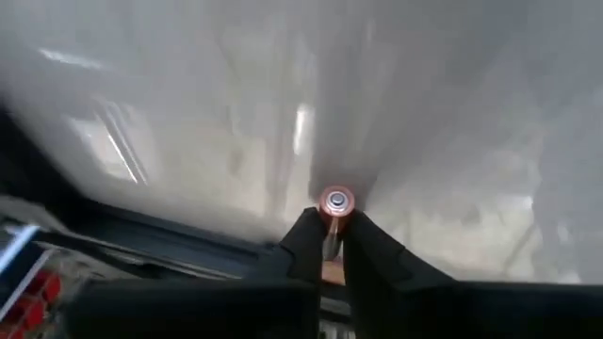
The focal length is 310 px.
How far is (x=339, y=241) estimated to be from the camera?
0.333 feet

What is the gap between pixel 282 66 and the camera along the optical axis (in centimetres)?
6.5

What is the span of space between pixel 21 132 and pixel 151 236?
0.067 metres

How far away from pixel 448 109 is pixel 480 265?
0.086 meters

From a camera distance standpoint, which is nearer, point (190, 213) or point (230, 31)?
point (230, 31)

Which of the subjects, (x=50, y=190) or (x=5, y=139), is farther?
(x=50, y=190)

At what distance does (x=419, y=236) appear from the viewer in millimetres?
111

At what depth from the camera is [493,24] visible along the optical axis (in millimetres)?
51

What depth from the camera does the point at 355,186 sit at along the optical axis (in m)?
0.094

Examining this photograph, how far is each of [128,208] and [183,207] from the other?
0.035 m

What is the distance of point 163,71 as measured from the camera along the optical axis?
7.3cm

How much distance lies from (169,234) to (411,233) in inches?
4.47

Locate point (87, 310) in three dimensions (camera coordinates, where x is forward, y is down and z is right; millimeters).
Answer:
(36, 17, -26)

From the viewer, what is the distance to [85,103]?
0.089 m

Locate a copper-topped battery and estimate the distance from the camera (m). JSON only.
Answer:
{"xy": [335, 203], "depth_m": 0.093}

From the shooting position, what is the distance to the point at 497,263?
0.384ft

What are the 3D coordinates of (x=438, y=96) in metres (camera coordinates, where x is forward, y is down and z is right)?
(0.064, -0.016, 0.028)

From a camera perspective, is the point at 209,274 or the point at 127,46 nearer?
the point at 127,46
